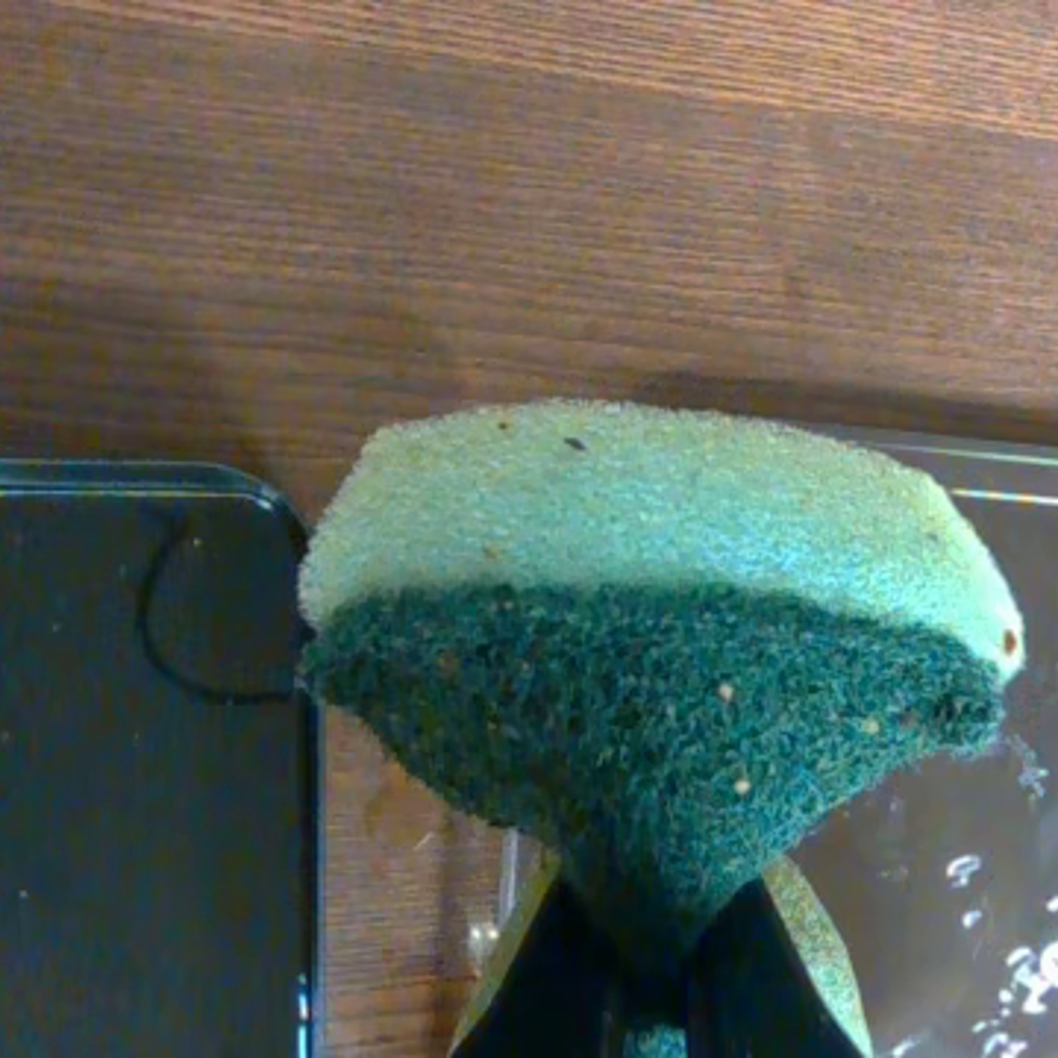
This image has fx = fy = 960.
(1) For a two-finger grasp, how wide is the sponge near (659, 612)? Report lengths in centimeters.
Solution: 4.6
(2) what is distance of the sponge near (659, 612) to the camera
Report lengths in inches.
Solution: 2.7
